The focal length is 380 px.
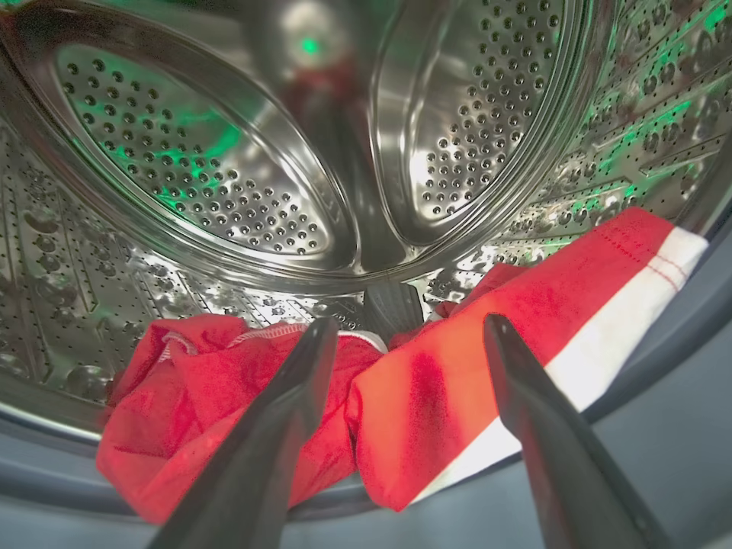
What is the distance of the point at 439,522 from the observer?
0.15 m

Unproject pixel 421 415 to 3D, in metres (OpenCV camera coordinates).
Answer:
(0.021, 0.052, 0.137)

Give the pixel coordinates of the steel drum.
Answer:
(225, 191)

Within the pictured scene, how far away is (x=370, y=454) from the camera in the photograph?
0.14m

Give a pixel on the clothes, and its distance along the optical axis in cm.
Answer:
(417, 426), 13.6 cm

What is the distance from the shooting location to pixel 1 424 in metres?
0.16

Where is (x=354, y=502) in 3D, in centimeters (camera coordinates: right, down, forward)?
(-0.5, 10.1, 16.7)

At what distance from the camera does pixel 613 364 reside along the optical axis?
118mm

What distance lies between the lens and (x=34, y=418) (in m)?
0.17

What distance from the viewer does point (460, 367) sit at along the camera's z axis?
0.448 feet

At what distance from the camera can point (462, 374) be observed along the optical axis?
0.445ft

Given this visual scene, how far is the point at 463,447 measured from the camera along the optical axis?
0.429 feet
